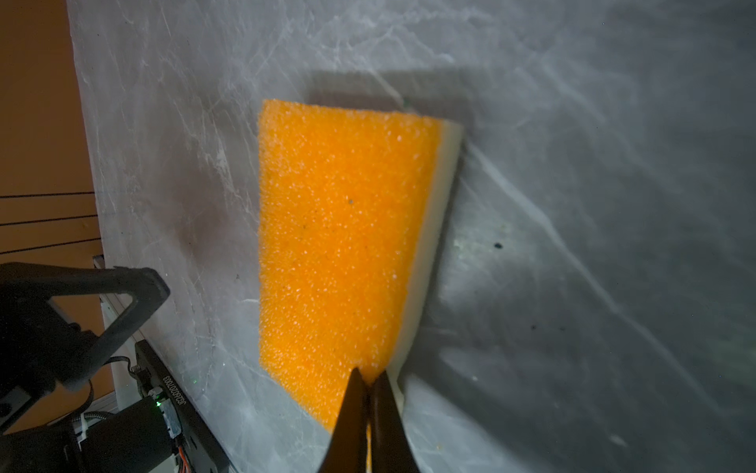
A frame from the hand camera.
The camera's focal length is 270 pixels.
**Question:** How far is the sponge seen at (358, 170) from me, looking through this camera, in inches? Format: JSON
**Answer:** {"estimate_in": 3.4}

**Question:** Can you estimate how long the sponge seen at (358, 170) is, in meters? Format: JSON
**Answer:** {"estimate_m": 0.118}

